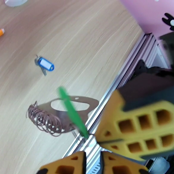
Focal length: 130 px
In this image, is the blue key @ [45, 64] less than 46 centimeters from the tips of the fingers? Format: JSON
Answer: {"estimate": true}
